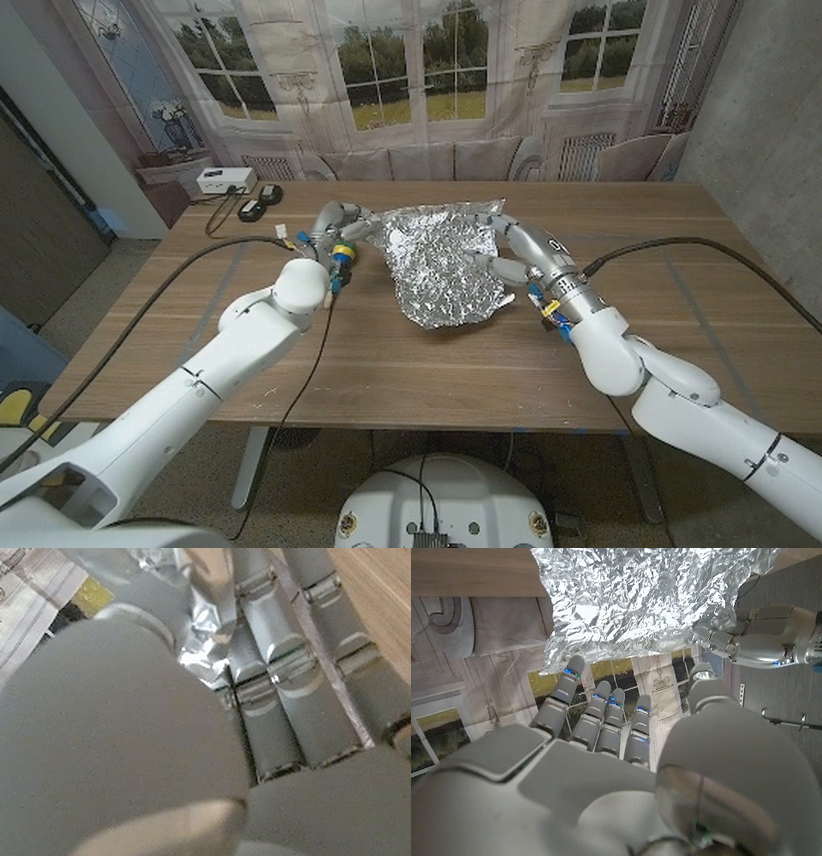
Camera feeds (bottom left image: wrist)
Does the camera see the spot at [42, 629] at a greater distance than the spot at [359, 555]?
Yes.

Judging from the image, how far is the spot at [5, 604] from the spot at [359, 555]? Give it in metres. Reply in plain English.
Between the spot at [5, 604] and the spot at [359, 555], the distance is 0.508 m.

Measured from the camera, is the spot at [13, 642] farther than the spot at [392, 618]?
Yes.

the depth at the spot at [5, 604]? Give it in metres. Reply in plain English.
From the lens, the spot at [5, 604] is about 0.562 m away.

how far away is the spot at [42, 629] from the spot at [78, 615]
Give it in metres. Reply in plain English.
Measured in 3D, the distance from the spot at [78, 615] to the spot at [42, 629] is 0.059 m.

